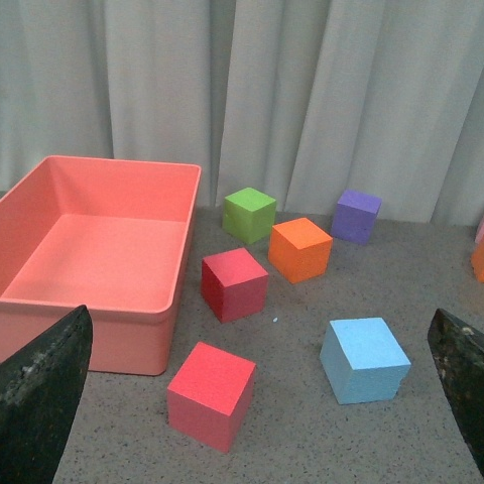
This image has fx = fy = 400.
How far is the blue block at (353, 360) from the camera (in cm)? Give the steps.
Real size ~ 8.4 cm
Edge pixels: (322, 364), (406, 355)
Size in the image = sqrt((406 - 322)**2 + (364 - 355)**2) = 84 px
Depth = focal length * real size / size in the image = 400 * 8.4 / 84 = 40.0 cm
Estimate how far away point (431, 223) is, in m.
0.750
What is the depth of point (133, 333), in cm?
37.4
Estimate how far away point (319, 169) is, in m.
0.694
